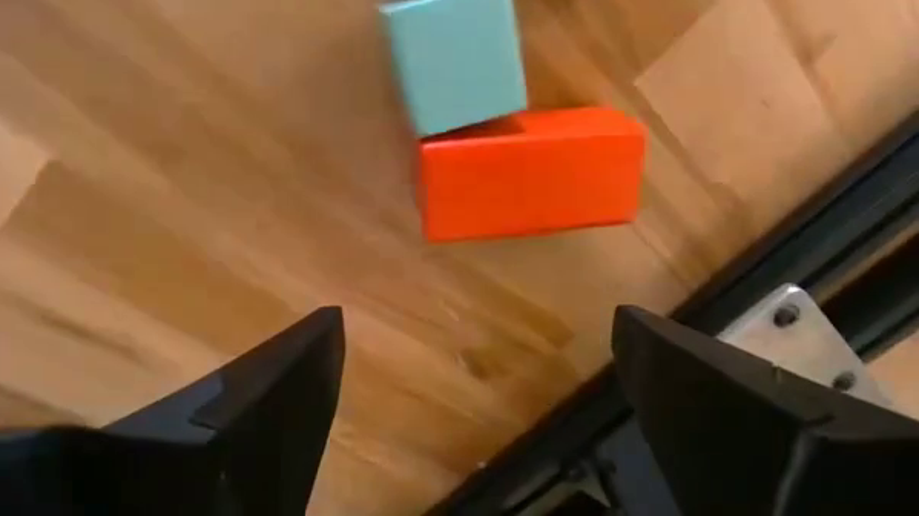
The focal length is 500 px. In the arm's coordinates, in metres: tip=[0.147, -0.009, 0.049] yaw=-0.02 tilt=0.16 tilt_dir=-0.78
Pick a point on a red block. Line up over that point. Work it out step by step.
Red block: pixel (531, 172)
Where the gripper would land: (460, 245)
Gap right in the picture ≈ 0.019 m
Gap up in the picture ≈ 0.020 m
Picture right, in the arm's axes = (cos(yaw), sin(yaw)) = (cos(-0.02), sin(-0.02)) = (1.000, -0.020)
Picture up, in the arm's axes = (-sin(yaw), cos(yaw)) = (0.020, 1.000)
Move = gap right × picture right + gap up × picture up = 0.019 × (1.000, -0.020) + 0.020 × (0.020, 1.000) = (0.019, 0.020) m
Target = tip + move = (0.147, -0.009) + (0.019, 0.020) = (0.166, 0.011) m
Distance to move = √(0.019² + 0.020²) = 0.028 m
Lined up before the move (within 0.02 m)? 0.028 ≥ 0.02, so no
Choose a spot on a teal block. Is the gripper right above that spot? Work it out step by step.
Teal block: pixel (453, 25)
Where the gripper would land: (460, 245)
Gap right in the picture ≈ -0.003 m
Gap up in the picture ≈ 0.058 m
Picture right, in the arm's axes = (cos(yaw), sin(yaw)) = (cos(-0.02), sin(-0.02)) = (1.000, -0.020)
Picture up, in the arm's axes = (-sin(yaw), cos(yaw)) = (0.020, 1.000)
Move = gap right × picture right + gap up × picture up = -0.003 × (1.000, -0.020) + 0.058 × (0.020, 1.000) = (-0.002, 0.058) m
Target = tip + move = (0.147, -0.009) + (-0.002, 0.058) = (0.145, 0.049) m
Distance to move = √((-0.002)² + 0.058²) = 0.058 m
Lined up (within 0.02 m)? 0.058 ≥ 0.02, so no
